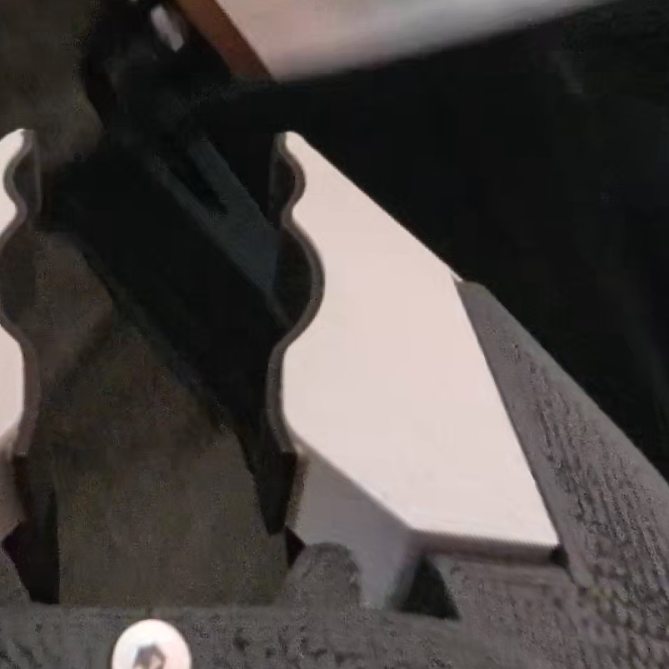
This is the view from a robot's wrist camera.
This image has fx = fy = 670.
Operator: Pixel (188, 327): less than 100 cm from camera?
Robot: Yes.
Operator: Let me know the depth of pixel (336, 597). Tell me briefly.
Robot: Looks like 6.5 cm.
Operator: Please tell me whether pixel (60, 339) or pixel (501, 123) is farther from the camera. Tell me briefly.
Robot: That's pixel (60, 339).
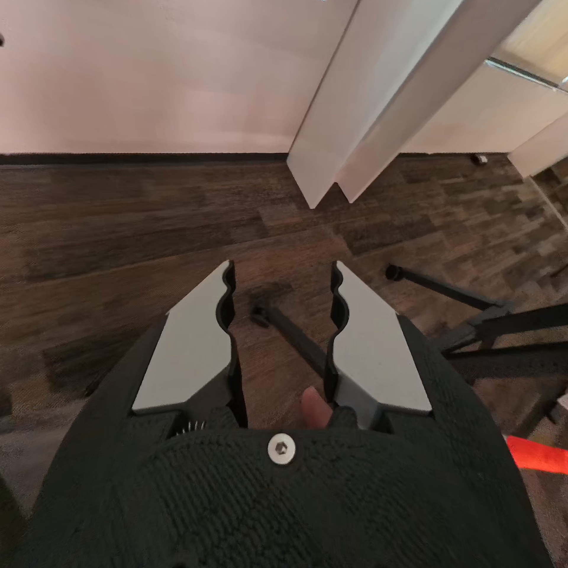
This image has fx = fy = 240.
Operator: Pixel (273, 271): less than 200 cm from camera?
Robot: Yes.
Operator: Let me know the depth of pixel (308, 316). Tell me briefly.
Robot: Looks like 123.9 cm.
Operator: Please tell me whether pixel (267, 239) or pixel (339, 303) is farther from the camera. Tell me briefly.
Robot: That's pixel (267, 239).
